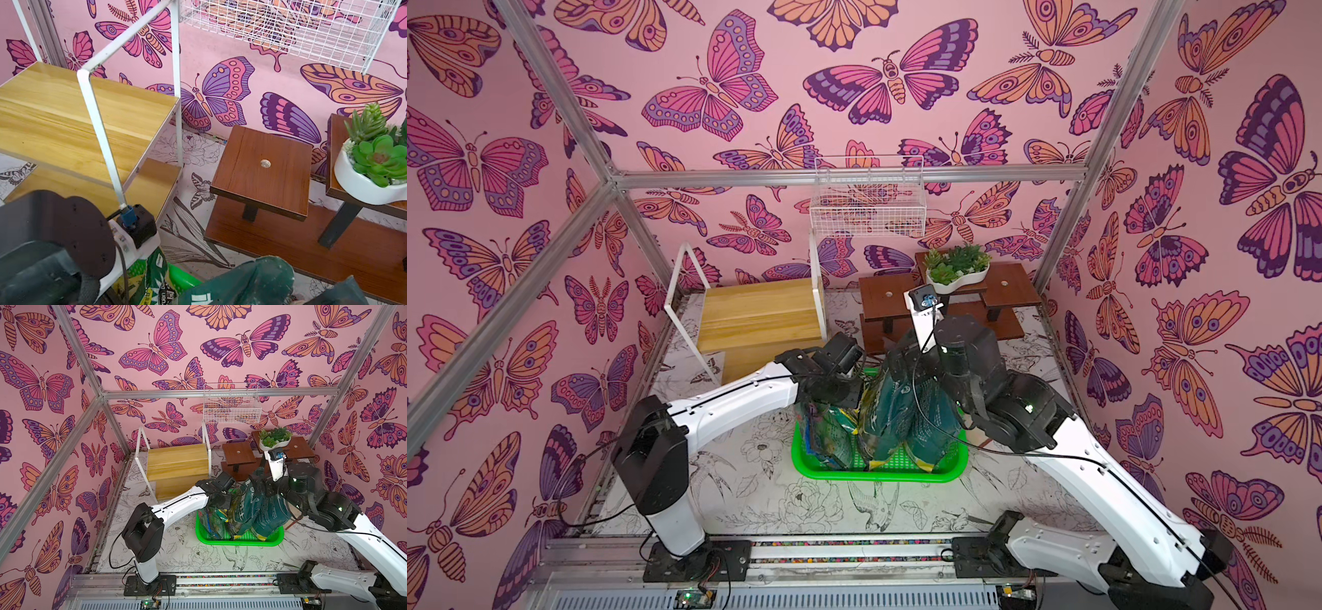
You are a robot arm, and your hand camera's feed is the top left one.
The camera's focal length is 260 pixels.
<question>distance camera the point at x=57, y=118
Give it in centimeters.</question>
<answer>~41.5 cm.</answer>
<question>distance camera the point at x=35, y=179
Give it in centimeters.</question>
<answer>~54.7 cm.</answer>
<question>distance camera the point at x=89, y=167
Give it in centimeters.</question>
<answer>~35.3 cm.</answer>
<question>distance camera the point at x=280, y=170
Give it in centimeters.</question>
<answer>~42.7 cm.</answer>
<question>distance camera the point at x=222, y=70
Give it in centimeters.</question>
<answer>~62.3 cm.</answer>
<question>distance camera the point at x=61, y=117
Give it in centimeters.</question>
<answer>~41.7 cm.</answer>
